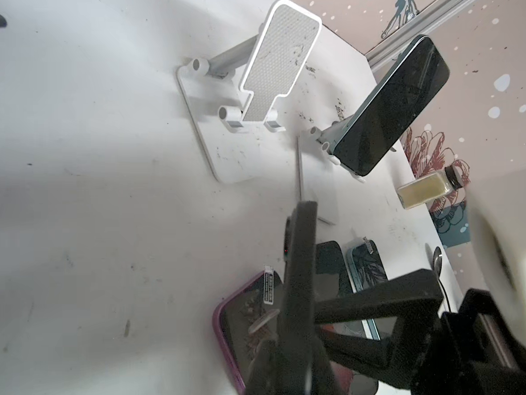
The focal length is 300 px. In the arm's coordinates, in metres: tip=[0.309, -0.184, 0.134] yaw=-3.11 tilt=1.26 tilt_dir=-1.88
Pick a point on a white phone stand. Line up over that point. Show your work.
White phone stand: at (235, 116)
Where the gripper would land: (288, 350)
Offset right in the picture ≈ 0.015 m (measured in the arm's xy plane; from this camera angle, the point appears left of the landing spot)
Offset up in the picture ≈ 0.172 m
Picture right, in the arm's axes = (cos(yaw), sin(yaw)) = (cos(-3.11), sin(-3.11)) = (-1.000, -0.032)
Picture up, in the arm's axes = (-sin(yaw), cos(yaw)) = (0.032, -1.000)
Move = offset right × picture right + offset up × picture up = 0.015 × (-1.000, -0.032) + 0.172 × (0.032, -1.000) = (-0.009, -0.172) m
New position = tip + move = (0.309, -0.184) + (-0.009, -0.172) = (0.300, -0.356) m
Length of the move = √((-0.009)² + (-0.172)²) = 0.172 m
Lined up before the move (within 0.02 m)? 0.172 ≥ 0.02, so no
